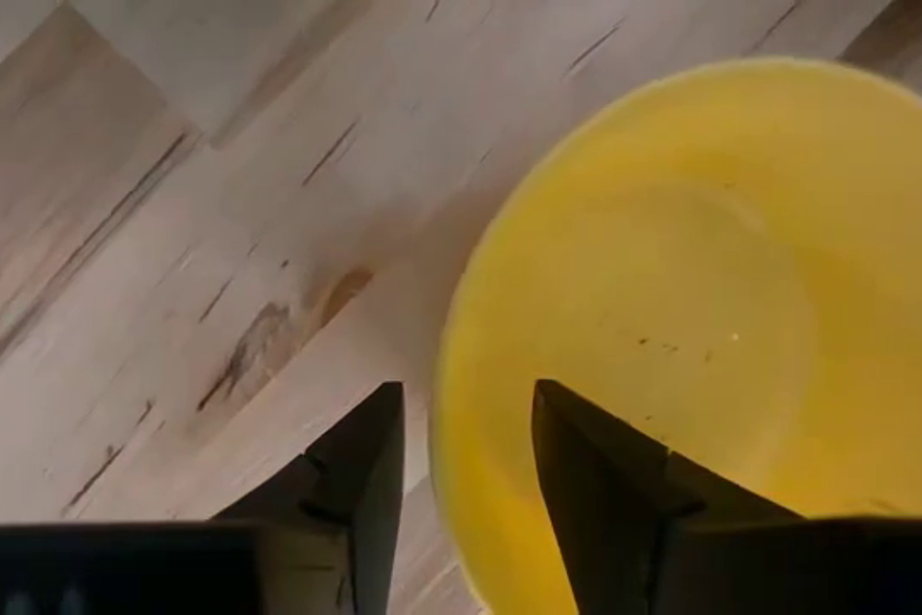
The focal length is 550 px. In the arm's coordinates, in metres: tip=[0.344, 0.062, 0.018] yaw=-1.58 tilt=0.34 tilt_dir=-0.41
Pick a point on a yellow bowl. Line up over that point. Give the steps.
Yellow bowl: at (712, 272)
Spot straight below the gripper: (465, 394)
Offset right in the picture ≈ 0.070 m
Offset up in the picture ≈ 0.027 m
Picture right, in the arm's axes = (cos(yaw), sin(yaw)) = (cos(-1.58), sin(-1.58)) = (-0.009, -1.000)
Picture up, in the arm's axes = (-sin(yaw), cos(yaw)) = (1.000, -0.009)
Move = offset right * picture right + offset up * picture up = 0.070 * (-0.009, -1.000) + 0.027 * (1.000, -0.009) = (0.026, -0.070) m
Goal = tip + move = (0.344, 0.062) + (0.026, -0.070) = (0.370, -0.008) m
Length of the move = sqrt(0.026^2 + (-0.070)^2) = 0.075 m
Lined up already (within 0.02 m)? 0.075 >= 0.02, so no
